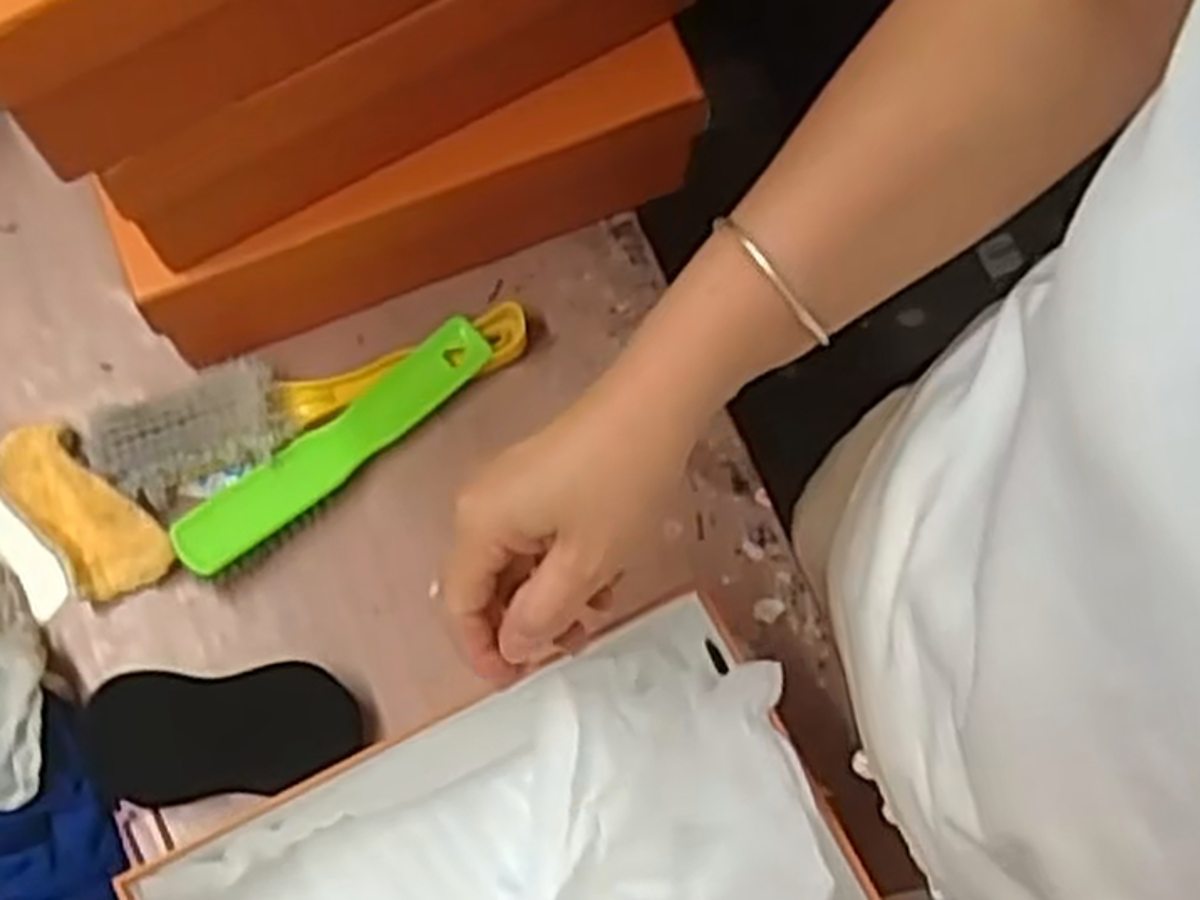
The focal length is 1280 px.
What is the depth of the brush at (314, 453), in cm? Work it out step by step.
Opposite edges: (178, 562), (486, 339)
Actual span across the view ~ 19.4 cm
Span in the image = sqrt((486 - 178)**2 + (562 - 339)**2) = 380 px
Distance from the camera = focal length * actual span / span in the image = 1280 * 19.4 / 380 = 65.3 cm
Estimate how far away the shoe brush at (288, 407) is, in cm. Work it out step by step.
Opposite edges: (94, 470), (529, 315)
Actual span across the view ~ 23.7 cm
Span in the image = sqrt((529 - 94)**2 + (470 - 315)**2) = 462 px
Distance from the camera = focal length * actual span / span in the image = 1280 * 23.7 / 462 = 65.7 cm
